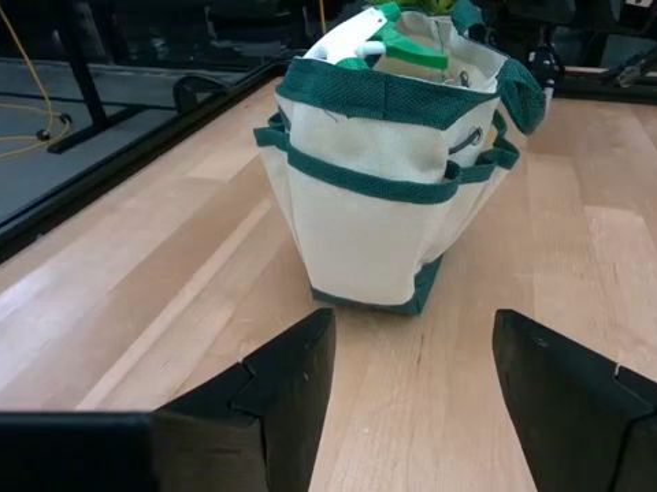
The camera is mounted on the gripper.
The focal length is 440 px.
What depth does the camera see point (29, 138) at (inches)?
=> 107.6 inches
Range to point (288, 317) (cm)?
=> 28.9 centimeters
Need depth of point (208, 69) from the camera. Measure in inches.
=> 141.4 inches
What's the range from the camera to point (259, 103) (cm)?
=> 62.6 centimeters
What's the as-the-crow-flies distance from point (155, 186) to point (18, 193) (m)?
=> 2.162 meters
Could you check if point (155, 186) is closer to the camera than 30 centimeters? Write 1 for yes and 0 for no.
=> 0
